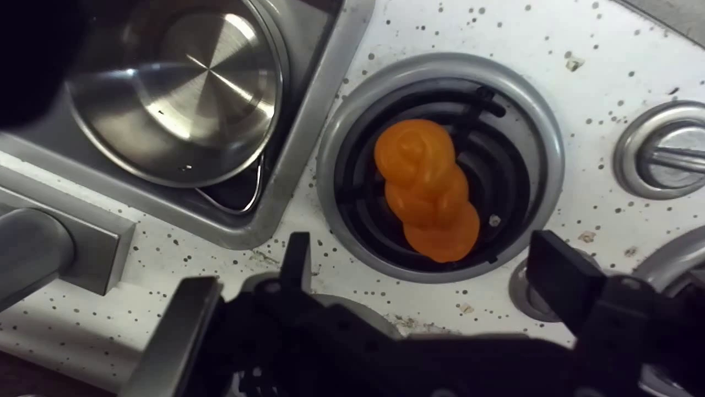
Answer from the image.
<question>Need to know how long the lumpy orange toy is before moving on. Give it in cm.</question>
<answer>About 7.7 cm</answer>
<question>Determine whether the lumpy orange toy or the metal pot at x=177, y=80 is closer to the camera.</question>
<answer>The lumpy orange toy</answer>
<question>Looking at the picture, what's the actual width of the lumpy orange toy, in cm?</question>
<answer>About 4.0 cm</answer>
